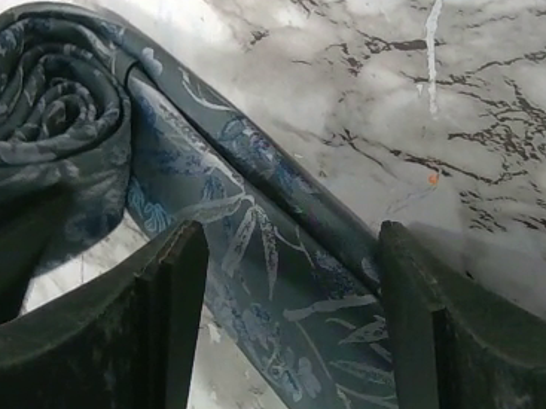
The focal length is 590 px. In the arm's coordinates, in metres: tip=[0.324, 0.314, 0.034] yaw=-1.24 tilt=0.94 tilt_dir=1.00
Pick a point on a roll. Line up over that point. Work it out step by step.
Roll: pixel (27, 118)
Going straight down, the gripper lands at: (324, 224)
Gap right in the image ≈ -0.100 m
Gap up in the image ≈ 0.027 m
Image right, in the arm's axes = (cos(yaw), sin(yaw)) = (cos(-1.24), sin(-1.24)) = (0.325, -0.946)
Image up, in the arm's axes = (-sin(yaw), cos(yaw)) = (0.946, 0.325)
Move = gap right * image right + gap up * image up = -0.100 * (0.325, -0.946) + 0.027 * (0.946, 0.325) = (-0.007, 0.103) m
Goal = tip + move = (0.324, 0.314) + (-0.007, 0.103) = (0.317, 0.417) m
Length of the move = sqrt((-0.007)^2 + 0.103^2) = 0.103 m
Lined up already (within 0.02 m)? 0.103 >= 0.02, so no
